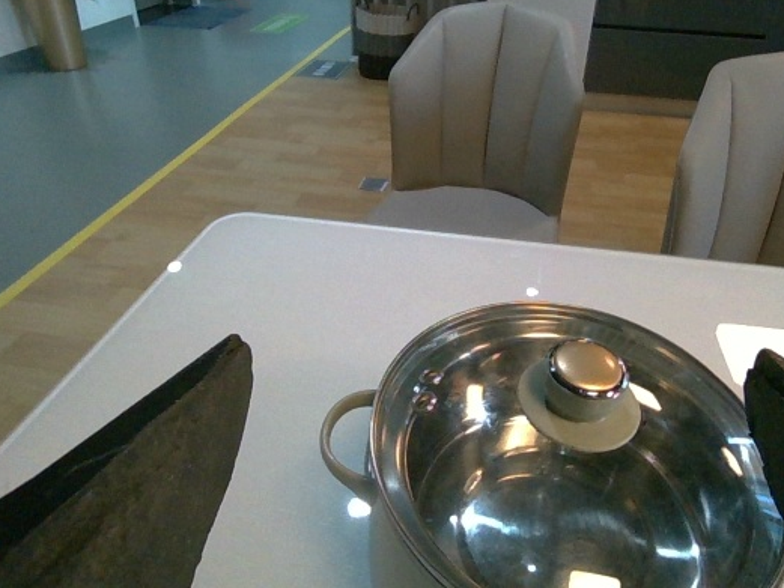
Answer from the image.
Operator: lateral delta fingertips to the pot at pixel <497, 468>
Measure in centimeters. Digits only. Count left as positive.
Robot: -3.3
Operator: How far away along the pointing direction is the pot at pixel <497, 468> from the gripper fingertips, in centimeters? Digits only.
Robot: 21.4
